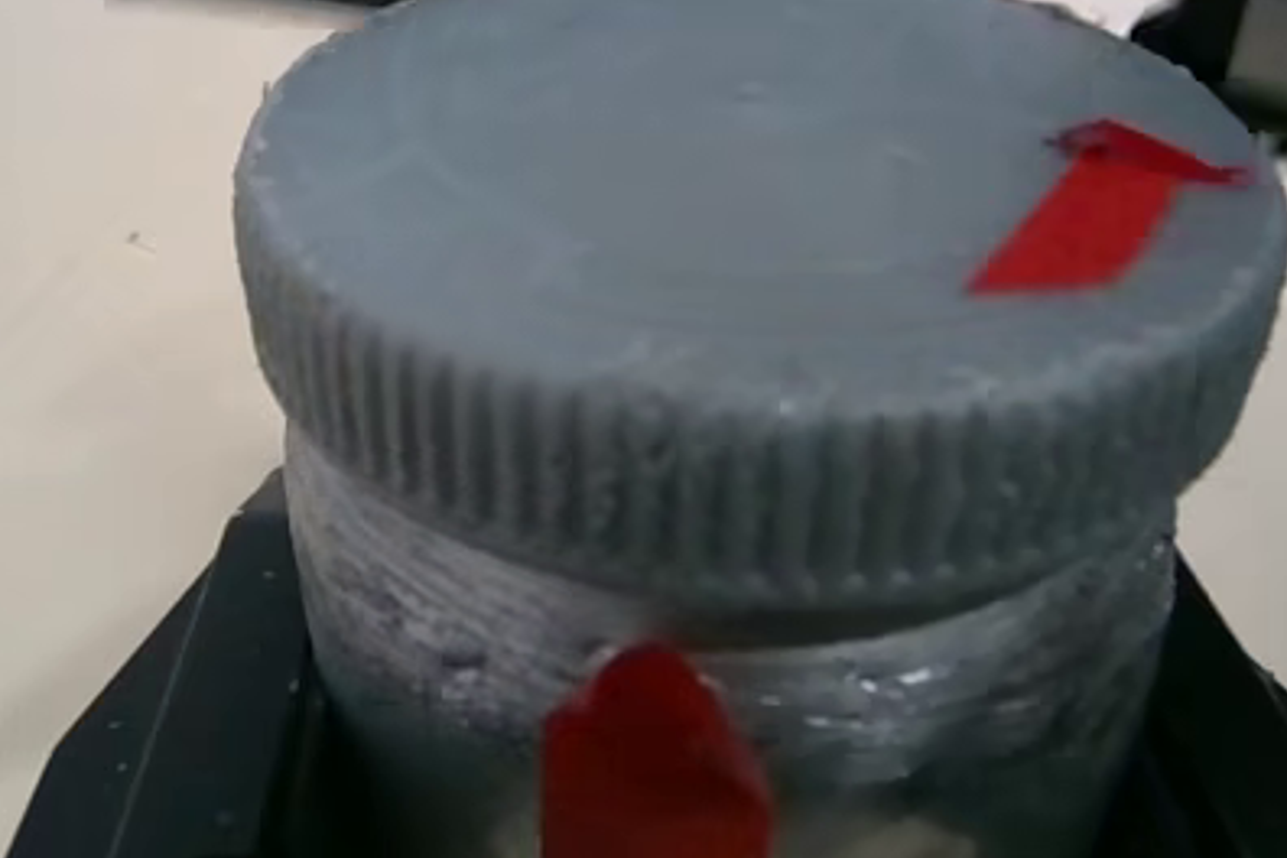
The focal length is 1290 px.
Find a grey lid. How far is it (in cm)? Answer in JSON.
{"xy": [619, 238], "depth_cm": 5.5}
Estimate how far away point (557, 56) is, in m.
0.070
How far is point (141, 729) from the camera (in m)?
0.063
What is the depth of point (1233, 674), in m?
0.067
